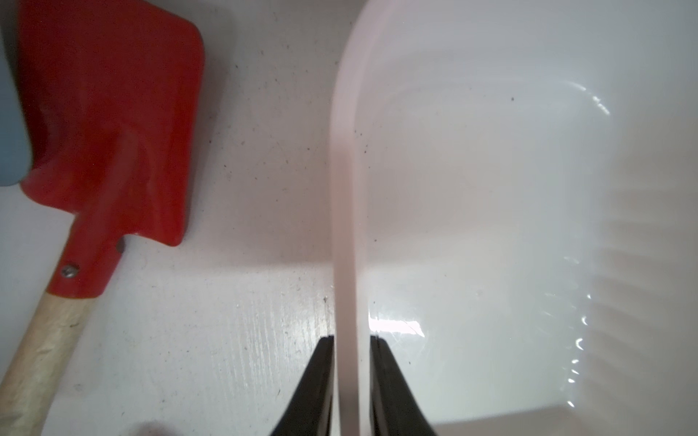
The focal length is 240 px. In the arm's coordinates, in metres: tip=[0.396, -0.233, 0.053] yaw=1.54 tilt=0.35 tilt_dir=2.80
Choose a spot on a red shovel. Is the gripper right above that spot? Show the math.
Red shovel: pixel (113, 124)
Where the gripper would land: (350, 352)
Error right in the image ≈ -0.101 m
Error up in the image ≈ 0.085 m
Image right, in the arm's axes = (cos(yaw), sin(yaw)) = (cos(1.54), sin(1.54)) = (0.031, 1.000)
Image up, in the arm's axes = (-sin(yaw), cos(yaw)) = (-1.000, 0.031)
Move = error right × image right + error up × image up = -0.101 × (0.031, 1.000) + 0.085 × (-1.000, 0.031) = (-0.088, -0.098) m
New position = tip + move = (0.396, -0.233) + (-0.088, -0.098) = (0.308, -0.331) m
Distance to move = √((-0.088)² + (-0.098)²) = 0.132 m
Lined up (within 0.02 m)? 0.132 ≥ 0.02, so no
